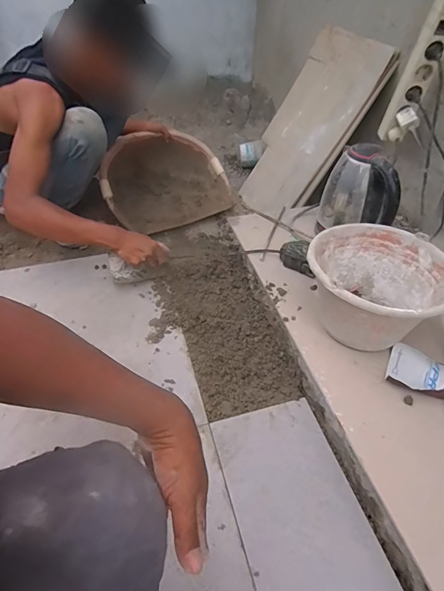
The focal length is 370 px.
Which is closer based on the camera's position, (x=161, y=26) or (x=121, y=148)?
(x=121, y=148)

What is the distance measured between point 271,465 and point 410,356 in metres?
0.320

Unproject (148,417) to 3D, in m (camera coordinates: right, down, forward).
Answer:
(-0.068, 0.113, 0.343)

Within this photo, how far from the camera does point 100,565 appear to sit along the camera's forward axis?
245 mm

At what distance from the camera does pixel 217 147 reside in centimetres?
169.0

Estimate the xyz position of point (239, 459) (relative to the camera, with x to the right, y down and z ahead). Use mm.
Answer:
(31, 288, 651)

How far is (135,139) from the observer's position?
4.284 feet

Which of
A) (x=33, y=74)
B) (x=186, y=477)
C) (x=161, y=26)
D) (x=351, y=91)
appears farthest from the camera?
(x=161, y=26)

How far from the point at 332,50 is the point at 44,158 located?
898mm

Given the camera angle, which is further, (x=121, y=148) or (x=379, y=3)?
(x=121, y=148)

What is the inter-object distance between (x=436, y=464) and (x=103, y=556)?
52.3 cm

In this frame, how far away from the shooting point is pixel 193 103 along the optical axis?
5.953 feet

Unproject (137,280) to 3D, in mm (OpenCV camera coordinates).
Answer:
(-222, -40, 970)

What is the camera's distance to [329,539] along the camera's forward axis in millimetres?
567

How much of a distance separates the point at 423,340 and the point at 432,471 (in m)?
0.260

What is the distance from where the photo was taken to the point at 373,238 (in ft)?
2.431

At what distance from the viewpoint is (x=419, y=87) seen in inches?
32.36

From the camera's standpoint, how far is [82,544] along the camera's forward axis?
24.7cm

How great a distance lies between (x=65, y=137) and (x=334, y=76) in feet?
2.608

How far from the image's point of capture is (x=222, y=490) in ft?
2.031

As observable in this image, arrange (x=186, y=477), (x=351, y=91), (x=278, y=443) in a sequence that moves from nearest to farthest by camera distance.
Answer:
(x=186, y=477)
(x=278, y=443)
(x=351, y=91)

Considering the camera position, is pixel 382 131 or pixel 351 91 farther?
pixel 351 91

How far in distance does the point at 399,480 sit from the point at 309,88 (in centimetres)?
114.1
